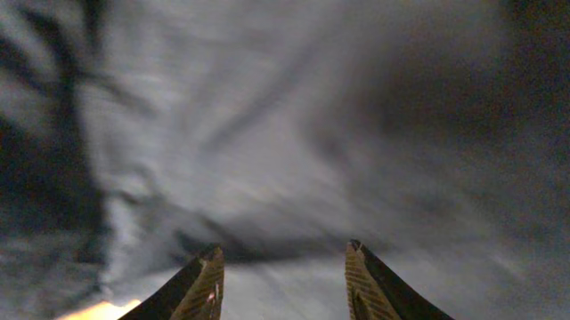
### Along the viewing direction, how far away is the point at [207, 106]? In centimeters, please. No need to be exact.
Approx. 17 centimeters

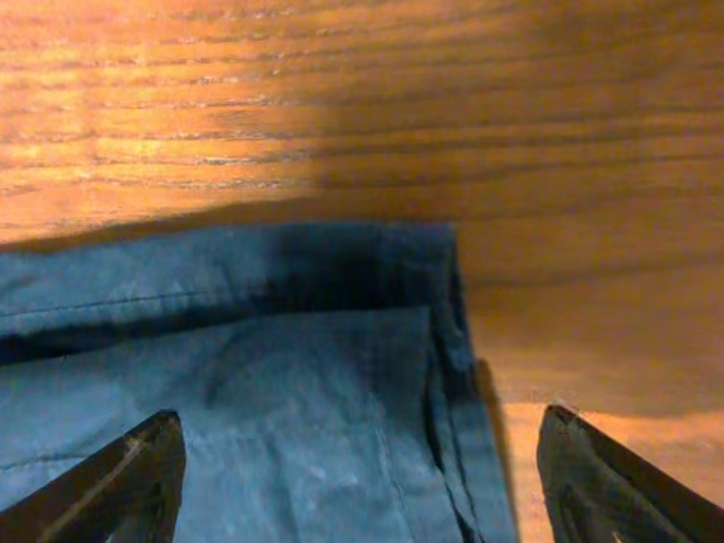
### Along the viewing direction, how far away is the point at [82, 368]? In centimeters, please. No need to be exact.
Approx. 13 centimeters

